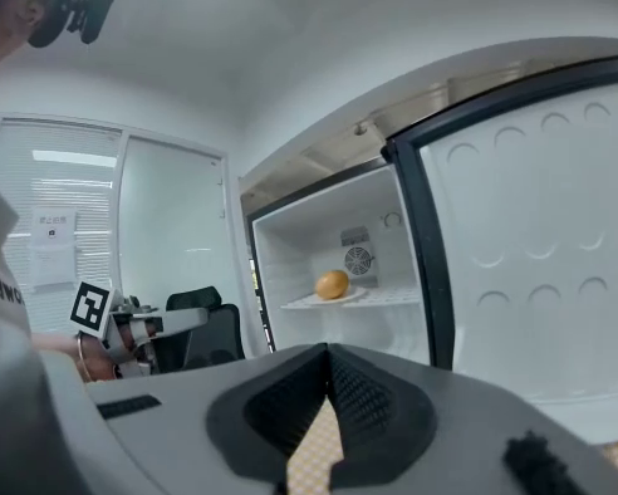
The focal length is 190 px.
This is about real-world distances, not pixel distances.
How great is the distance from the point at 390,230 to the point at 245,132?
208.1cm

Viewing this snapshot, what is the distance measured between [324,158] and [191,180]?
8.975ft

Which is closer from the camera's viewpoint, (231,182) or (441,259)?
(441,259)

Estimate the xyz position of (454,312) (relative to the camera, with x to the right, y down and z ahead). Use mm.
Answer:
(175, 80, 186)

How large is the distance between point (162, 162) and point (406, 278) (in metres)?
1.913

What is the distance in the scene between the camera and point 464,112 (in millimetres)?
148

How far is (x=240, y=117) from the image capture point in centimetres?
199.8

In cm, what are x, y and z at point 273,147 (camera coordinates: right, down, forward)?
(-33.0, -88.2, 157.4)

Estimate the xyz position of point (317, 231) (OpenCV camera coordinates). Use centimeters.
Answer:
(2.6, -5.1, 61.4)

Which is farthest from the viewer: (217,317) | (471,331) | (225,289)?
(225,289)

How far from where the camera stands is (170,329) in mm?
211

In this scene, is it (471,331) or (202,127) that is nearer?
(471,331)

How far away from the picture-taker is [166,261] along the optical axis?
124.4cm

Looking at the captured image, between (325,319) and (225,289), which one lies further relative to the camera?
(225,289)

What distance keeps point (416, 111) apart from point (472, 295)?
3.710 m

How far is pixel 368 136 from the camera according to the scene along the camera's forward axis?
297.0 cm

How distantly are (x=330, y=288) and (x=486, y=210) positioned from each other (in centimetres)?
33.6

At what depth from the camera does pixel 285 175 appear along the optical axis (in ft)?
12.975

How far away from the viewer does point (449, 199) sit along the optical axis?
186mm

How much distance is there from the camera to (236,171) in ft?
6.069

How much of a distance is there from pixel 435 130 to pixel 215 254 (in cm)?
169.0

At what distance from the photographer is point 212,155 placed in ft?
5.534

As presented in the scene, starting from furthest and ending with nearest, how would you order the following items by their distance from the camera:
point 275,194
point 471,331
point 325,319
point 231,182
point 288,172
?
point 275,194 > point 288,172 > point 231,182 > point 325,319 > point 471,331
